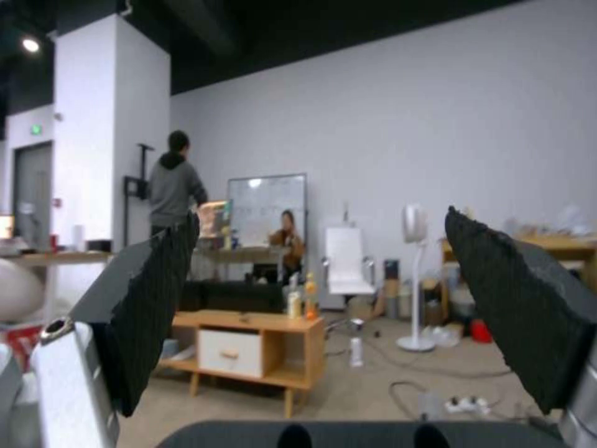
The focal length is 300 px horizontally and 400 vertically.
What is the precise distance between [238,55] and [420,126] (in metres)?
3.177

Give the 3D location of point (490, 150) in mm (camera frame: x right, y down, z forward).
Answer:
(2539, -736, 4032)

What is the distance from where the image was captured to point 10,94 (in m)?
5.134

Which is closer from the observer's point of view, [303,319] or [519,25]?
[303,319]

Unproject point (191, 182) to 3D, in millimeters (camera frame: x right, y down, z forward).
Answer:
(-1058, -301, 2945)

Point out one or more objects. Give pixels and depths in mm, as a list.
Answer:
- wooden TV cabinet (249,348): 1785 mm

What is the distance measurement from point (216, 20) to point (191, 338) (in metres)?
3.765

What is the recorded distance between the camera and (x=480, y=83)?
13.524ft

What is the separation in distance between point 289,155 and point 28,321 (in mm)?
3620

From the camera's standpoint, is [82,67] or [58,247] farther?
[82,67]

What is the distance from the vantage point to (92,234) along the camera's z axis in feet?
12.610

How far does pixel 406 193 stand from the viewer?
439.8 cm

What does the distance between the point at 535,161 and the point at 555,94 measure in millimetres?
675

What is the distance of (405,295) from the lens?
3809 millimetres

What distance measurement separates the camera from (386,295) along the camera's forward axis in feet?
13.025

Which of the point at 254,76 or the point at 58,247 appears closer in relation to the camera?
the point at 58,247

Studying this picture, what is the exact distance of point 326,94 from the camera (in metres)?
4.880

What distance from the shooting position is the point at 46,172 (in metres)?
4.747
